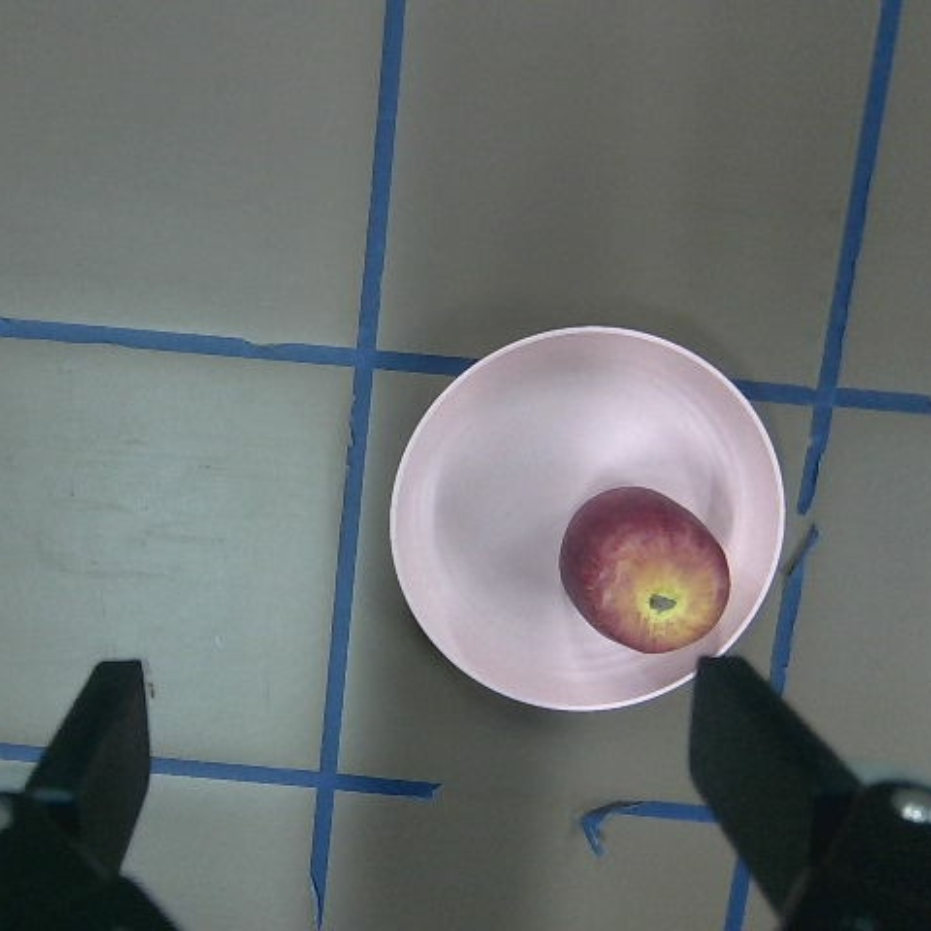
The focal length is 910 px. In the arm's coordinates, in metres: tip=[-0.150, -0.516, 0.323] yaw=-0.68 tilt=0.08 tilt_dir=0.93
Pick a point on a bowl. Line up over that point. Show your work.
Bowl: pixel (578, 412)
Spot straight below the gripper: (389, 456)
Error right in the image: about 0.098 m
Error up in the image: about 0.022 m
Image right, in the arm's axes = (cos(yaw), sin(yaw)) = (cos(-0.68), sin(-0.68)) = (0.778, -0.629)
Image up, in the arm's axes = (-sin(yaw), cos(yaw)) = (0.629, 0.778)
Move = error right * image right + error up * image up = 0.098 * (0.778, -0.629) + 0.022 * (0.629, 0.778) = (0.090, -0.045) m
New position = tip + move = (-0.150, -0.516) + (0.090, -0.045) = (-0.060, -0.561) m
Length of the move = sqrt(0.090^2 + (-0.045)^2) = 0.101 m
Lined up before moving (within 0.02 m)? 0.101 >= 0.02, so no
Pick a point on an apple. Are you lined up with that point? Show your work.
Apple: pixel (642, 567)
Spot straight below the gripper: (389, 456)
Error right in the image: about 0.113 m
Error up in the image: about -0.043 m
Image right, in the arm's axes = (cos(yaw), sin(yaw)) = (cos(-0.68), sin(-0.68)) = (0.778, -0.629)
Image up, in the arm's axes = (-sin(yaw), cos(yaw)) = (0.629, 0.778)
Move = error right * image right + error up * image up = 0.113 * (0.778, -0.629) + (-0.043) * (0.629, 0.778) = (0.061, -0.105) m
New position = tip + move = (-0.150, -0.516) + (0.061, -0.105) = (-0.089, -0.621) m
Length of the move = sqrt(0.061^2 + (-0.105)^2) = 0.121 m
Lined up (within 0.02 m)? 0.121 >= 0.02, so no
